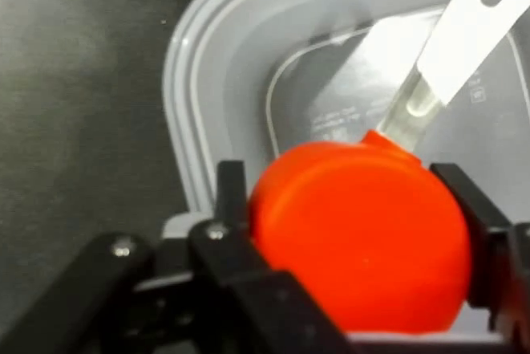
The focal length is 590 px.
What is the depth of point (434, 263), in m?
0.133
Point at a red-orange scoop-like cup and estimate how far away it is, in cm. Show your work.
Location: (356, 213)
Opposite edges: (281, 154), (456, 314)
Apparent size = sqrt((456 - 281)^2 + (314 - 154)^2) = 237 px
Physical size ≈ 5.3 cm
Depth = focal length * physical size / apparent size = 590 * 5.3 / 237 = 13.2 cm
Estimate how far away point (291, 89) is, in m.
0.241
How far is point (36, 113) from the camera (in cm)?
24.8
